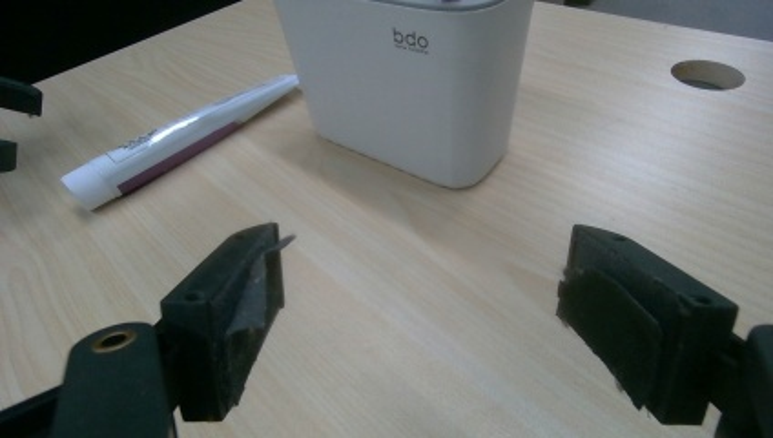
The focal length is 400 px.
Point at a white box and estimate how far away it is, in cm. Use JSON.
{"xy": [407, 77], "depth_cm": 21.6}
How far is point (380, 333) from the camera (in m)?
0.20
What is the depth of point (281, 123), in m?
0.33
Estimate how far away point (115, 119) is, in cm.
35.9
